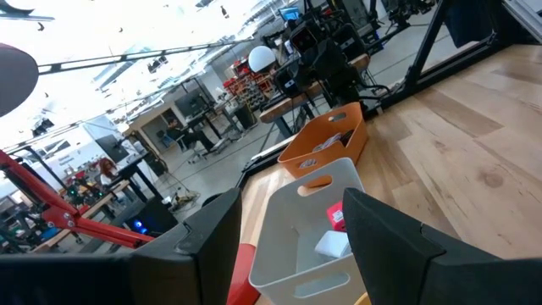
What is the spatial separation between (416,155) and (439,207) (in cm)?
14.0

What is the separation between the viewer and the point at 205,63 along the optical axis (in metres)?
4.717

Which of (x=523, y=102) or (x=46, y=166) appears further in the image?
(x=46, y=166)

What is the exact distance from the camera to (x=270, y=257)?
339 millimetres

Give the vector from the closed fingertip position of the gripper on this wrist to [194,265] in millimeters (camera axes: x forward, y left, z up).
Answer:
(-51, 27, -5)

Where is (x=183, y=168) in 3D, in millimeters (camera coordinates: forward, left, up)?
(4754, 1552, -230)

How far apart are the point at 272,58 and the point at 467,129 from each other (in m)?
1.701

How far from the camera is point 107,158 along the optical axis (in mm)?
3626

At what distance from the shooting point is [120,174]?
11.667ft

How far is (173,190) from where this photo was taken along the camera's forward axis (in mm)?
4293

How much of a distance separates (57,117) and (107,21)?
1.548 m

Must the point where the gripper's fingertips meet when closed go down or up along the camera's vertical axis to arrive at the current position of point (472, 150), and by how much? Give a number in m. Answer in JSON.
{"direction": "up", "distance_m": 0.026}

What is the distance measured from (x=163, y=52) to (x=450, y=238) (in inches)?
199.72

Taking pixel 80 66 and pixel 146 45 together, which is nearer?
pixel 80 66

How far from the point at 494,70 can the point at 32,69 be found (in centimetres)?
81.2

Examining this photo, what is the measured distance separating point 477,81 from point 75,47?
4593 millimetres

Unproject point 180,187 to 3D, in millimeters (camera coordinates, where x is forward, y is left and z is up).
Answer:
(4364, 1466, -521)

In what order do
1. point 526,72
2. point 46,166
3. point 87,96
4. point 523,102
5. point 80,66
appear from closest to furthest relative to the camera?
point 523,102 < point 526,72 < point 46,166 < point 80,66 < point 87,96

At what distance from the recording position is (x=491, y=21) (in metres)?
0.601

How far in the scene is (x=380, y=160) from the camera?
507 mm

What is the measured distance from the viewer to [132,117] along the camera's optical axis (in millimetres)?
4445

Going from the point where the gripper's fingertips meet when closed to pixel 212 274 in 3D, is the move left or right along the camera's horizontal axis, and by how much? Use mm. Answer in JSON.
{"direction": "left", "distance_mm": 26}

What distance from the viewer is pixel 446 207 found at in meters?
0.328

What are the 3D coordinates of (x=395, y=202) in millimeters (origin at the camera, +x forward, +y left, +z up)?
(388, -173, -67)

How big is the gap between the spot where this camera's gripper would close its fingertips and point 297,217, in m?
0.342

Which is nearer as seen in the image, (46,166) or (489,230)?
(489,230)

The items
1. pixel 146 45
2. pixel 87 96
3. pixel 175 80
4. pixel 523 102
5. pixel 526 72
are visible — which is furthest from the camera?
pixel 175 80
